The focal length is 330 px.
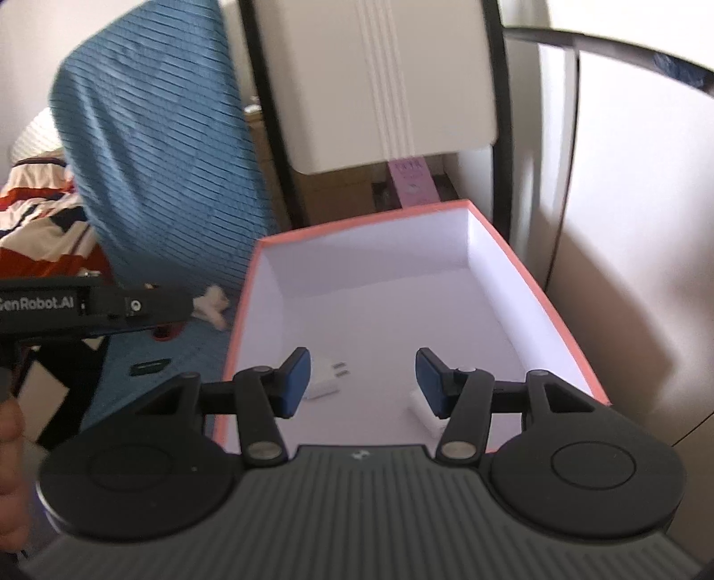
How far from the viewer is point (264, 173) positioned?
0.43 m

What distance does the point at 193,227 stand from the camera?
44.4 cm

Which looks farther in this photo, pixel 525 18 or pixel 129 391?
pixel 129 391

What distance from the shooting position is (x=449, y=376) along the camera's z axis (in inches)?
3.87

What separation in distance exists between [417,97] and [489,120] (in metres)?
0.10

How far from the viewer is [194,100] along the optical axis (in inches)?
12.87

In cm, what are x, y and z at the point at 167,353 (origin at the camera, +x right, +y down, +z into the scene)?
(-30.1, 11.3, 43.9)

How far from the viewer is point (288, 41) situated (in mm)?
309

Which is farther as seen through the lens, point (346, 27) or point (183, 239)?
point (183, 239)

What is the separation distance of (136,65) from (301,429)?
0.48m

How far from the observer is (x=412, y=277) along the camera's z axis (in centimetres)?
46.7

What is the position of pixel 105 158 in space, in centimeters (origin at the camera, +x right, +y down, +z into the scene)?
(-37.2, -17.5, 34.8)

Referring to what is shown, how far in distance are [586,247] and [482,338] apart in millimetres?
204

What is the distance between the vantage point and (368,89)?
0.35m

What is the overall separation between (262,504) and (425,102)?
42.5cm

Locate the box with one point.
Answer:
(535, 285)

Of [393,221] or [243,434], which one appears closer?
[243,434]

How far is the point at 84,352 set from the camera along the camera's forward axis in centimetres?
38.7
